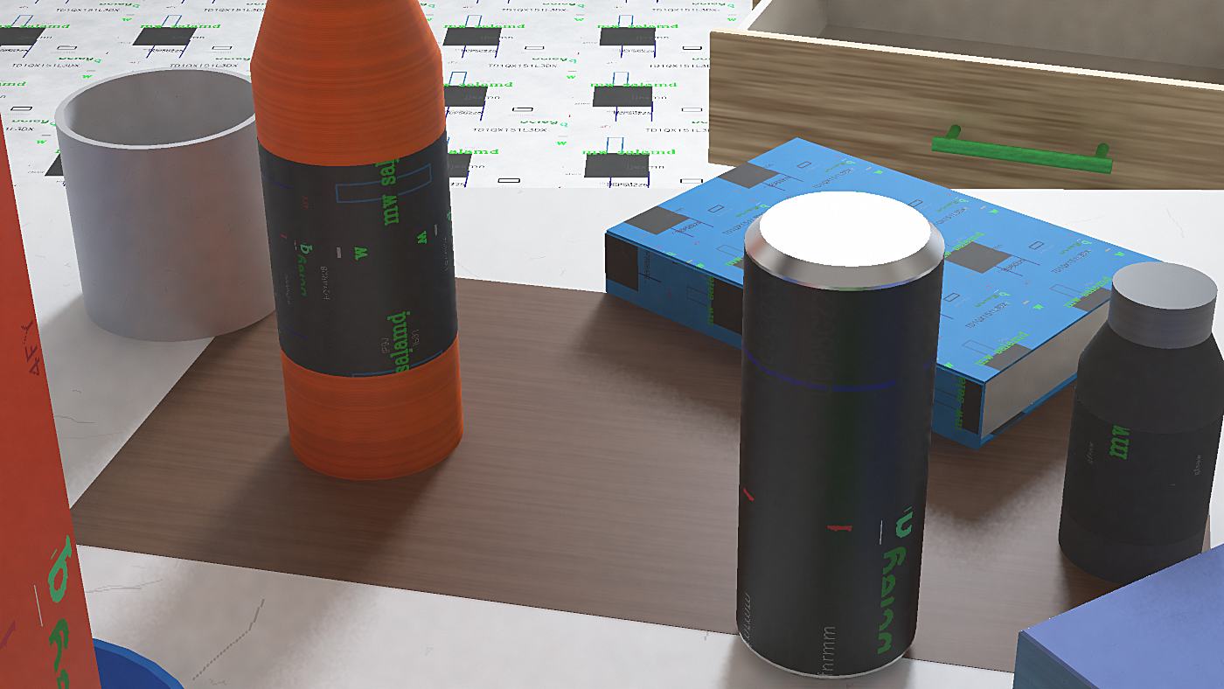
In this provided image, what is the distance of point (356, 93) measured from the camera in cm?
60.7

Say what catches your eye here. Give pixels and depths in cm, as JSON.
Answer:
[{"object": "can", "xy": [835, 430], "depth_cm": 53.4}, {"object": "mug", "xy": [167, 203], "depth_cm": 73.2}]

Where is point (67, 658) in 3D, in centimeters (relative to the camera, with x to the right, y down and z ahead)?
(-9.4, 5.4, 34.8)

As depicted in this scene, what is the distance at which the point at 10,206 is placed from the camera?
0.32 m

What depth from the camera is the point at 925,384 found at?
1.771 ft

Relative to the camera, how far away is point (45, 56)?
322.6cm

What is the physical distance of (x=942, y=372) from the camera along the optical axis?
2.242ft

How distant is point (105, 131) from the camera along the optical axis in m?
0.78

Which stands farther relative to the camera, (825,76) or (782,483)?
(825,76)

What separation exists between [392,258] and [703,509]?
12.9 cm

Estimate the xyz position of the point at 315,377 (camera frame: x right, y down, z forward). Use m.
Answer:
(-0.097, 0.011, 0.660)

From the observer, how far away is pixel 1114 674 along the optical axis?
49.0cm

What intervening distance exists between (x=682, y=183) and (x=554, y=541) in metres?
2.15

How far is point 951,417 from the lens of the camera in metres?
0.69

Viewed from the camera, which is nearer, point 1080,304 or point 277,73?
point 277,73

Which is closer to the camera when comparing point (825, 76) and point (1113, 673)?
point (1113, 673)

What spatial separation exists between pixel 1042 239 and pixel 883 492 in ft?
0.82
